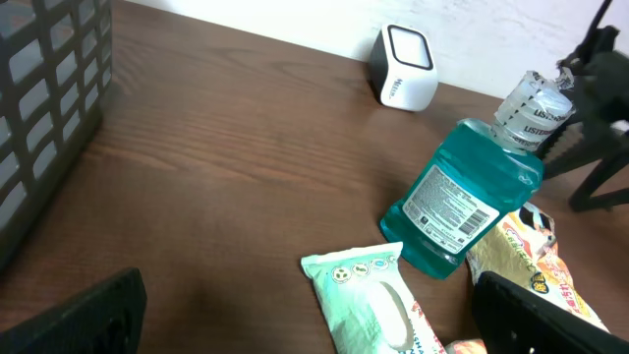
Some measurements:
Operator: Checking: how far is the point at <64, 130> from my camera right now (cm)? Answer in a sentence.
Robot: The point at <64, 130> is at a depth of 21.1cm.
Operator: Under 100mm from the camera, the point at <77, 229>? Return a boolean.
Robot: false
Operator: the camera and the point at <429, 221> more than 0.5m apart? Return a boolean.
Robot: false
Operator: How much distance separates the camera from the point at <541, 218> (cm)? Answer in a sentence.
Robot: The point at <541, 218> has a depth from the camera of 34.0cm.
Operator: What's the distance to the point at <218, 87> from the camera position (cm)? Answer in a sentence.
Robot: The point at <218, 87> appears at a camera distance of 39.7cm.
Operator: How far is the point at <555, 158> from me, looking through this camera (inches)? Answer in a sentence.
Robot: The estimated depth of the point at <555, 158> from the camera is 9.4in.
